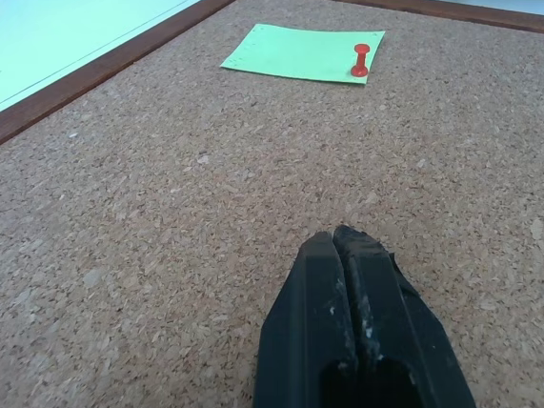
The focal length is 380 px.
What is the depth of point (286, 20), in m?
0.216
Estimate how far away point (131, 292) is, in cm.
10.2
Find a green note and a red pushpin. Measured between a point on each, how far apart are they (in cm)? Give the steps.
Green note: pixel (305, 52), depth ≈ 18.9 cm
Red pushpin: pixel (360, 60), depth ≈ 17.1 cm
Gap in the image plane ≈ 2.7 cm
Depth gap = 18.9 - 17.1 = 1.8 cm
Straight-line distance = √(gap in the image plane² + depth gap²) = √(2.7² + 1.8²) = 3.2 cm
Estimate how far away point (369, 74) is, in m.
0.173
